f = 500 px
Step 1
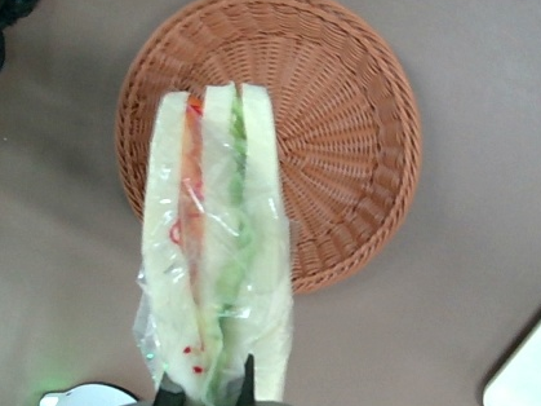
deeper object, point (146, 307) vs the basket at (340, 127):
the basket at (340, 127)
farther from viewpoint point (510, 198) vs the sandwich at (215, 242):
point (510, 198)
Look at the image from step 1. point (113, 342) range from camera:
63.6 centimetres
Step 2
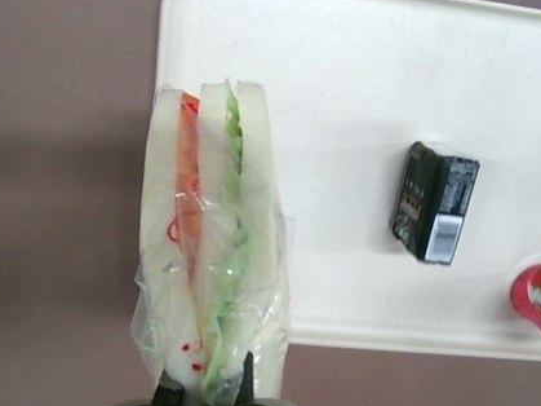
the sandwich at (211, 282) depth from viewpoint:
14.0 centimetres
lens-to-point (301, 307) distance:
40.1 centimetres
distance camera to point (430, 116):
36.0 centimetres
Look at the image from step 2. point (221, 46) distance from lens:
33.4 centimetres
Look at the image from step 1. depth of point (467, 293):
53.6 centimetres
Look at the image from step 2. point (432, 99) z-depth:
35.6 centimetres
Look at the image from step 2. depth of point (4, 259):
37.3 centimetres
